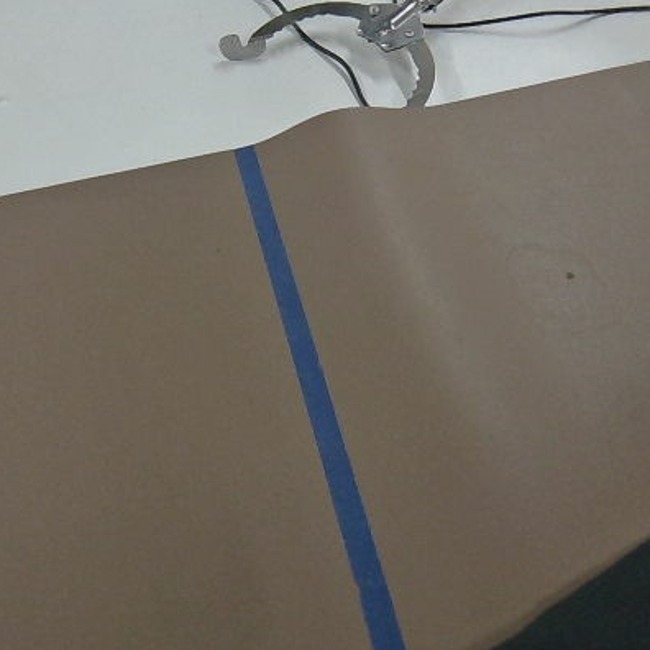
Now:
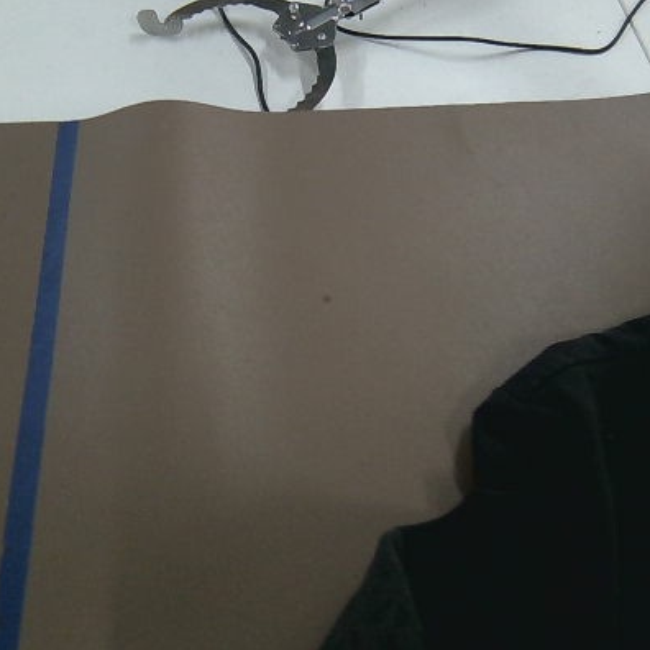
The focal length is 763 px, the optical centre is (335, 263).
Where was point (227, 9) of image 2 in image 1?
[303, 22]
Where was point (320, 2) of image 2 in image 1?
[391, 1]
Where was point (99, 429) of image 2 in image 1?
[403, 444]
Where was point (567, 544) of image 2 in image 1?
out of view
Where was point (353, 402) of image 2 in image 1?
[640, 371]
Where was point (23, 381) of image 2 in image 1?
[308, 411]
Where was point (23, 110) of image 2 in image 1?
[131, 155]
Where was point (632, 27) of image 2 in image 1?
out of view
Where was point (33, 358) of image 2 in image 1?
[308, 386]
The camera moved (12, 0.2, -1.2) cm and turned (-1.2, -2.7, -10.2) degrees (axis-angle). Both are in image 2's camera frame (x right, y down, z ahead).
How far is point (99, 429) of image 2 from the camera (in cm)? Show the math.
Match in image 1: (403, 444)
Lens distortion: small
Corrected for the turn = (403, 444) rotated by (1.2, 2.7, 10.2) degrees = (407, 440)
Shift in x = 407 - 99 = 308 px
Pixels from centre = 407 - 335 = 72 px
Depth = (focal length * move right - pixels from centre * move ahead) / shift = (763 * 12 - 72 * (-1.2)) / 308 = (9156 - (-86.4)) / 308 = 9242.4 / 308 = 30.0 cm
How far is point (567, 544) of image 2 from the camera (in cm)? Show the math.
Match in image 1: out of view, so can't triangulate
Depth ≈ 27.2 cm
